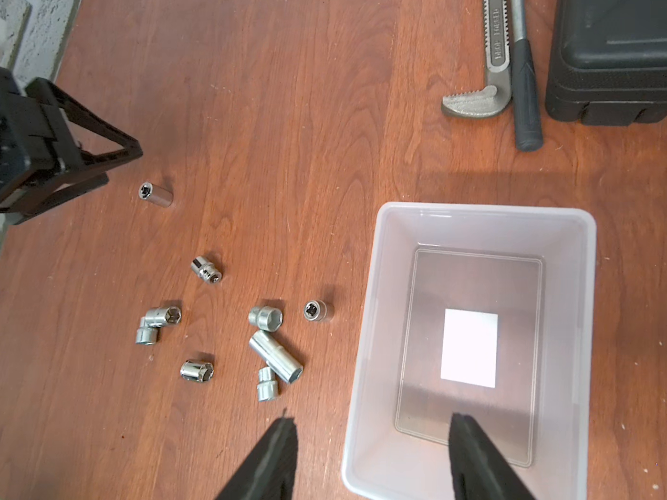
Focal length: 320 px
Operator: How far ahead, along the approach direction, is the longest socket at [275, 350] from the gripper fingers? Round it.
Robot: 14 cm
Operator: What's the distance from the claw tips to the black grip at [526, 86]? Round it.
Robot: 25 cm
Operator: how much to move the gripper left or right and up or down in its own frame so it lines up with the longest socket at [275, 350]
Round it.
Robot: 8 cm to the left, 9 cm down
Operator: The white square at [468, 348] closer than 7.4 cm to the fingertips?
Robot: No
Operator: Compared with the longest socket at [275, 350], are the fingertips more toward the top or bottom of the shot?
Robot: Bottom
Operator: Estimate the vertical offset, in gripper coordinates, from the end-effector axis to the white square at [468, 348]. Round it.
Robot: 7 cm down
